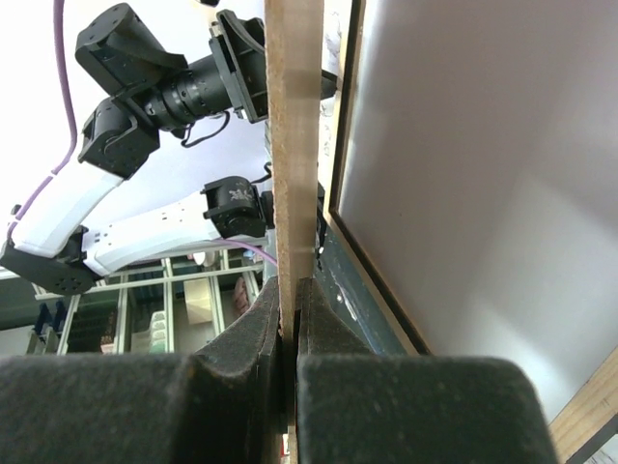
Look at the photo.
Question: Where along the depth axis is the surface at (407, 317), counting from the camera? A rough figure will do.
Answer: about 0.34 meters

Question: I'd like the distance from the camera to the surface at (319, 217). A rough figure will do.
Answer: about 0.55 meters

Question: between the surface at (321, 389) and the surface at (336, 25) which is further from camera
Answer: the surface at (336, 25)

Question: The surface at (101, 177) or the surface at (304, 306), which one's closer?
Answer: the surface at (304, 306)

